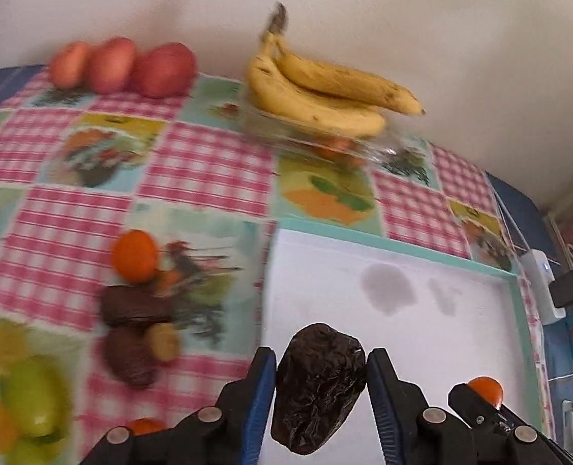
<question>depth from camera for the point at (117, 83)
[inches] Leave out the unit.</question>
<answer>13.0</answer>
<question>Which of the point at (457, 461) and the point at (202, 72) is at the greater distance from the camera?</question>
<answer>point at (202, 72)</answer>
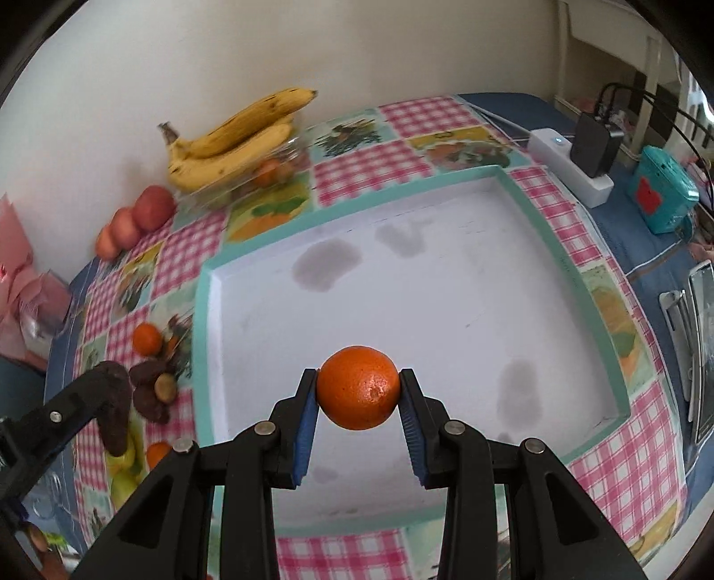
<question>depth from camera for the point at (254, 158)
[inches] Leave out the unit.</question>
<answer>10.6</answer>
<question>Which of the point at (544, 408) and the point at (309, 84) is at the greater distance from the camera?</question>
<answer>point at (309, 84)</answer>
